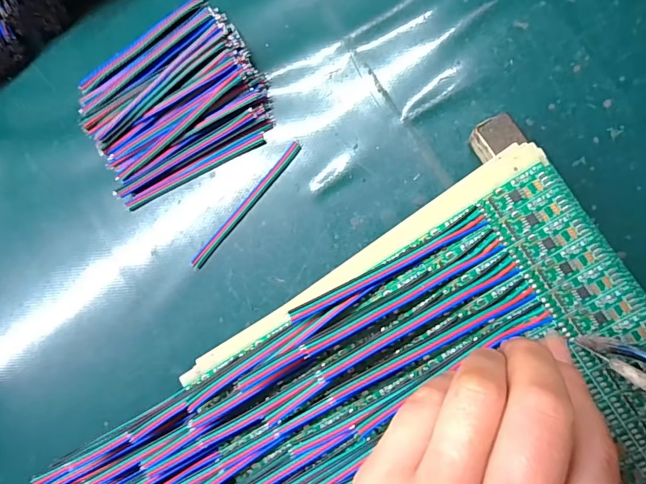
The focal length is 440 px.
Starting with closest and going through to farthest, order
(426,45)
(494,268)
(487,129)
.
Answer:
1. (494,268)
2. (487,129)
3. (426,45)

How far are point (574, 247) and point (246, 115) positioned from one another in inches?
7.14

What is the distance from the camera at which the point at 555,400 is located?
0.417 feet

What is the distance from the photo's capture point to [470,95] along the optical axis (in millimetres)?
237

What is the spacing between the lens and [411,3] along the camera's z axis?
24.4 cm

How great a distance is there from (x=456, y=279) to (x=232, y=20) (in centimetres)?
20.0

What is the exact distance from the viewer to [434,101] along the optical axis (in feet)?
0.79

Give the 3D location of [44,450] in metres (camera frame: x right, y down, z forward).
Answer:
(-0.181, 0.136, 0.289)

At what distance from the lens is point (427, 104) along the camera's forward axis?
241 millimetres

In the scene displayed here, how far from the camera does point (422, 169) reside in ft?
0.79

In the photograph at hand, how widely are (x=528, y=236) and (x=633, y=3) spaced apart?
0.478ft

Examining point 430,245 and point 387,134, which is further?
point 387,134

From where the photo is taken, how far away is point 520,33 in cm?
23.1

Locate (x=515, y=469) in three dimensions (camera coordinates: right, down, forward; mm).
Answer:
(54, 64, 122)

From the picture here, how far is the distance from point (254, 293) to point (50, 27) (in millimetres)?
216

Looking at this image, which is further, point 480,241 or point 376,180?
point 376,180

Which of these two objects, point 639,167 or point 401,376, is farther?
point 639,167

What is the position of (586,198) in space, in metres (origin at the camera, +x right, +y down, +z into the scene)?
(0.138, -0.023, 0.226)

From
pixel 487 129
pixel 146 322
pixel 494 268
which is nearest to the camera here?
pixel 494 268

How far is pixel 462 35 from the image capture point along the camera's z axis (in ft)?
0.78

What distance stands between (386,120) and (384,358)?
0.427 feet

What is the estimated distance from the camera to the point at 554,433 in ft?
0.40

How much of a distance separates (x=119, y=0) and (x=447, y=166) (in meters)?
0.23
